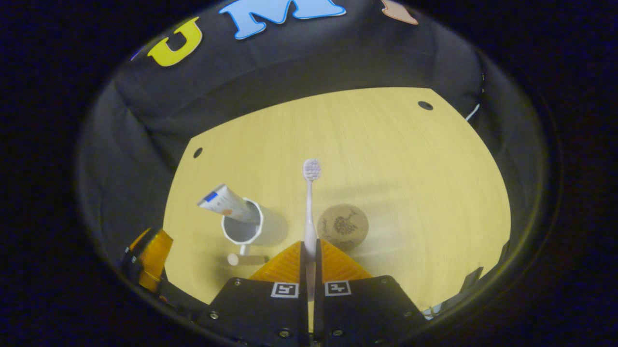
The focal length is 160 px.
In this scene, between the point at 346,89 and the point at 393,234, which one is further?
the point at 346,89

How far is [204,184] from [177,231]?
21.6 cm

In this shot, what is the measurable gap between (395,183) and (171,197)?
0.75 meters

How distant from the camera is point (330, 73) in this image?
1.328 feet

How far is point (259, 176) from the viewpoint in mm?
388

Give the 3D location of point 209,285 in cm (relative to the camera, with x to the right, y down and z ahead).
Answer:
(-25.0, 28.7, 28.0)

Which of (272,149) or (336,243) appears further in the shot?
(272,149)

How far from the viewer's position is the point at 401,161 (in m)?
0.30

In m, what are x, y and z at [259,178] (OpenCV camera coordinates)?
(-0.111, -0.030, 0.385)

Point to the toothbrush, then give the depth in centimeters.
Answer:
(309,211), 15.3 centimeters

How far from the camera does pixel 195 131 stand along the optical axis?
0.64m

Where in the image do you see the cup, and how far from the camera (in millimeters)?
(244, 226), 270 millimeters

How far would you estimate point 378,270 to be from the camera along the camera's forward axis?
218mm

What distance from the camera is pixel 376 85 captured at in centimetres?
43.3

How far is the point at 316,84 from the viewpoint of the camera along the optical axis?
45.5 cm

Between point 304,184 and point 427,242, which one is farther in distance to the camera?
point 304,184

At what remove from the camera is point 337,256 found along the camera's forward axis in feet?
0.37

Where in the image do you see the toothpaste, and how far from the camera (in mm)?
(226, 204), 194 mm

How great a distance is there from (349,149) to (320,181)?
0.11m

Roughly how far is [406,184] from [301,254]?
0.868 feet

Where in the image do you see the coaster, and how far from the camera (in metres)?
[343,226], 0.275 metres
